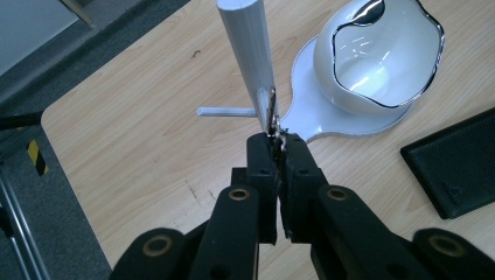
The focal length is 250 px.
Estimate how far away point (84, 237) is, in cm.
100.4
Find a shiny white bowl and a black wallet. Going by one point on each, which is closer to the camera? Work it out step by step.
Shiny white bowl: pixel (378, 49), depth ≈ 33.7 cm
Black wallet: pixel (448, 159), depth ≈ 29.9 cm
Comparison: 29.9 < 33.7
Answer: black wallet
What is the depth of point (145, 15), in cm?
125.4
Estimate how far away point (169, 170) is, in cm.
36.6
